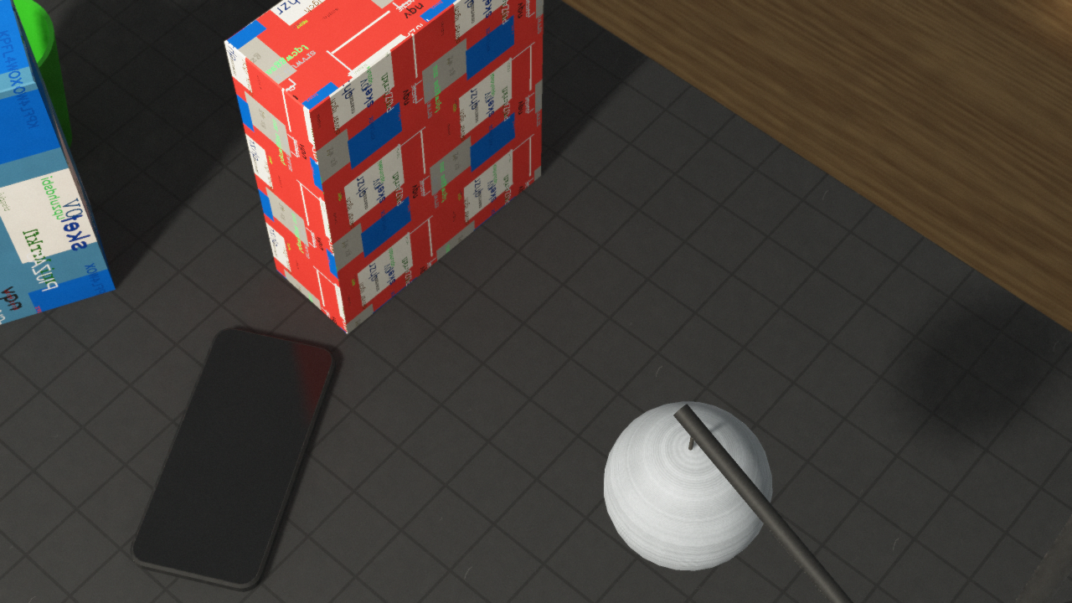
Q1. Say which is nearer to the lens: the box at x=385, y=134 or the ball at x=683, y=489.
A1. The ball.

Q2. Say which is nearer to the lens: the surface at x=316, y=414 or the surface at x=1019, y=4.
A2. The surface at x=316, y=414.

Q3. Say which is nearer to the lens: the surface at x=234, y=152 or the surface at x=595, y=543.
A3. The surface at x=595, y=543.

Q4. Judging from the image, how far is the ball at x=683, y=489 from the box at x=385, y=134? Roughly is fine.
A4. 13 inches.

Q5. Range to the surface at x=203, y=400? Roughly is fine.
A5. 38 inches.

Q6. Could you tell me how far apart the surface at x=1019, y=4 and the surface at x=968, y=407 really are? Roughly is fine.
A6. 56 inches.

